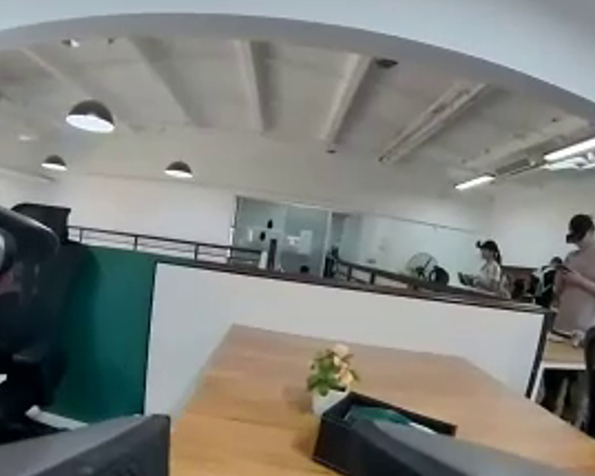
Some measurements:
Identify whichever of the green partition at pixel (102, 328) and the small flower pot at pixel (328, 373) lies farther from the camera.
green partition
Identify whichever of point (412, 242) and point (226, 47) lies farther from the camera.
point (412, 242)
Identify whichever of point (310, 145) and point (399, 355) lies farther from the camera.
point (310, 145)
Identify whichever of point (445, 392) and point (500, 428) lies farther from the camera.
point (445, 392)
